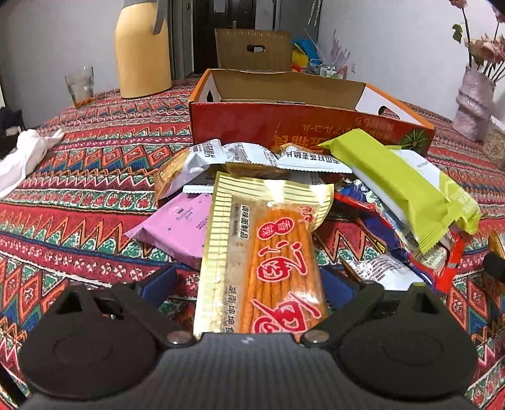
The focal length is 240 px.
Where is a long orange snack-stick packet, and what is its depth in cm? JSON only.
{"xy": [260, 281], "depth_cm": 12.9}
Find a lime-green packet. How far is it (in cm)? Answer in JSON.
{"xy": [428, 207], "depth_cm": 13.3}
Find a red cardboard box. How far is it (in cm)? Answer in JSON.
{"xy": [270, 110], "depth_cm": 22.1}
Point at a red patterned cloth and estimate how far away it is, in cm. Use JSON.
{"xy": [63, 224], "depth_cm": 18.1}
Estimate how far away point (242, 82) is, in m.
0.40
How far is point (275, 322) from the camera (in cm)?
10.9
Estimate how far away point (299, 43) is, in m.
2.14
